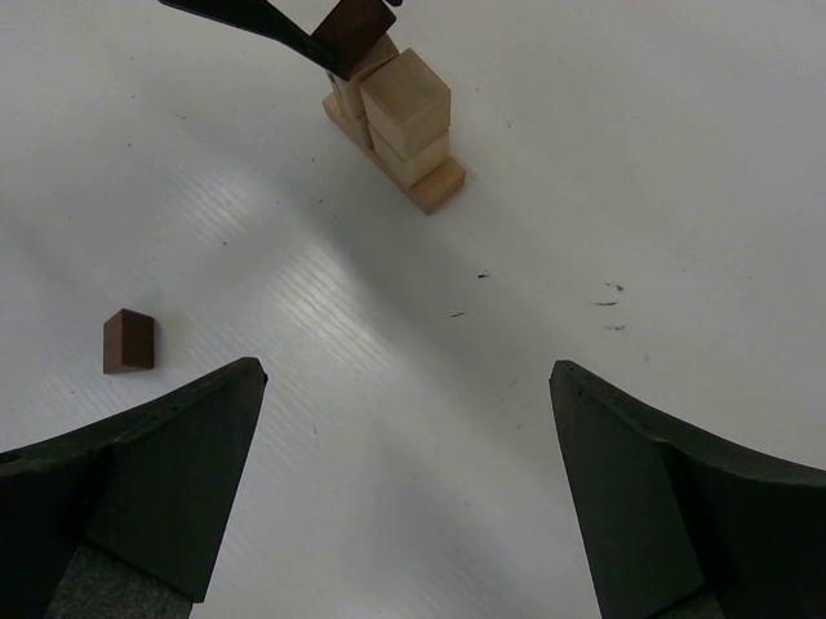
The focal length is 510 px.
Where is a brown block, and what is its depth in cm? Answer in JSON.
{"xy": [130, 329], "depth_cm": 26.7}
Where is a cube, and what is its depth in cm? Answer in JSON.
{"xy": [414, 168], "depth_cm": 25.9}
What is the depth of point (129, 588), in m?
0.085
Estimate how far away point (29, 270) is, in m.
0.292
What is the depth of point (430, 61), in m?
0.307
